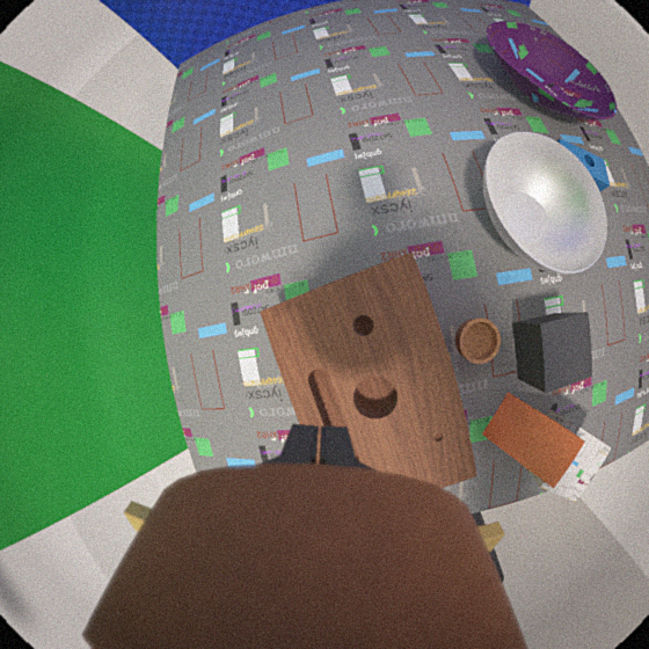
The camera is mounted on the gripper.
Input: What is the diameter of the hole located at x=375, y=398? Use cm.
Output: 3
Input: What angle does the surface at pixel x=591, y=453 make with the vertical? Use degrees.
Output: 90
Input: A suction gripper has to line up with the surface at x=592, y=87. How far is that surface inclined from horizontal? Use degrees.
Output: 52
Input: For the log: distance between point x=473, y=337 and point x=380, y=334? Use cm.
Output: 10
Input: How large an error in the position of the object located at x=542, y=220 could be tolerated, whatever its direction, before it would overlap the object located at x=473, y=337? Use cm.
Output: 6
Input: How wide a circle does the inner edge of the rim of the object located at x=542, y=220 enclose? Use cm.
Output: 13
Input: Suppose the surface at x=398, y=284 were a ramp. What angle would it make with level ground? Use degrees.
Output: 0
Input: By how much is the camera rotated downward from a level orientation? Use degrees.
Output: 76
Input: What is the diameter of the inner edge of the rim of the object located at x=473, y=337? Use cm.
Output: 3
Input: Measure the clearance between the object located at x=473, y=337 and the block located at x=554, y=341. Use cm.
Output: 2
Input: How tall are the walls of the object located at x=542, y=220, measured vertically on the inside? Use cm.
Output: 6
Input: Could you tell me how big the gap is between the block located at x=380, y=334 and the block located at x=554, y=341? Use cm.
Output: 7
